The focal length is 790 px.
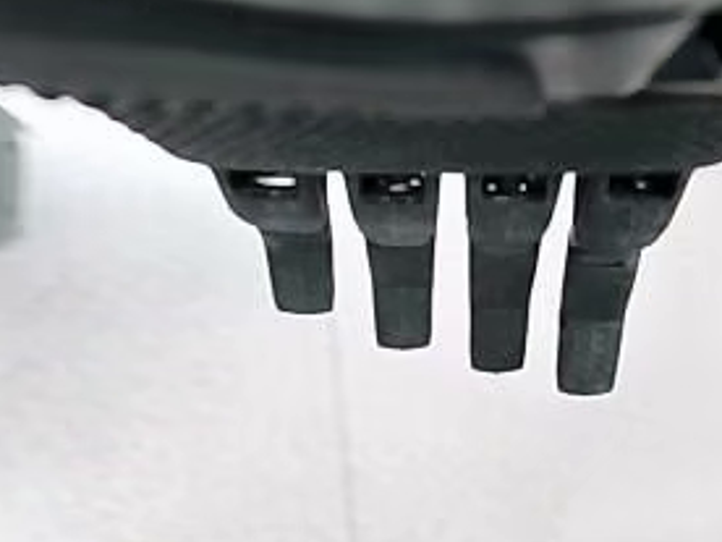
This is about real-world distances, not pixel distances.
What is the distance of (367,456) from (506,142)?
54.9 cm

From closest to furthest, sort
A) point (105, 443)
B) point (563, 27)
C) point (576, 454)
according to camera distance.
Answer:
point (563, 27), point (105, 443), point (576, 454)

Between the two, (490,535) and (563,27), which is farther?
(490,535)

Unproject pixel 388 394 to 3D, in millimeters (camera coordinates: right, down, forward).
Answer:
(21, 96, 617)

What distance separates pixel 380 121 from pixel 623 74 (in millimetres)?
29

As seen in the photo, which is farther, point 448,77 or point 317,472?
point 317,472

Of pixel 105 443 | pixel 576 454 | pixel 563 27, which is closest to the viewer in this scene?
pixel 563 27

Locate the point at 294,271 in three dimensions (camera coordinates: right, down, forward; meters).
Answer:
(-0.013, 0.001, 0.158)

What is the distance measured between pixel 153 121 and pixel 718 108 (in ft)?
0.175

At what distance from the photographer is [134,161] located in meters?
0.533

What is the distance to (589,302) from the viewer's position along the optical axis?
154 mm

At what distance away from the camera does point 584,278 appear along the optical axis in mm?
149

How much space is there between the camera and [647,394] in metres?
0.742

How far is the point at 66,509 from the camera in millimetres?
520

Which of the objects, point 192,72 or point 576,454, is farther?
point 576,454

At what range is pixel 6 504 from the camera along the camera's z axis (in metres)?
0.507

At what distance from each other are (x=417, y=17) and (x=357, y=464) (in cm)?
57.4

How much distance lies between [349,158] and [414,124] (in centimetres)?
1.1

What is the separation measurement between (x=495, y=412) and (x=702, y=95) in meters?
0.612

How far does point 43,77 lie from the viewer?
2.63 inches

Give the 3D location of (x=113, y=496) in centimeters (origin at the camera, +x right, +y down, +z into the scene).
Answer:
(-16.5, 15.1, 53.1)

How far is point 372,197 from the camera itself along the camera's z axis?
0.411 feet

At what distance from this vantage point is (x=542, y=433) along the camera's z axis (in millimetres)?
688
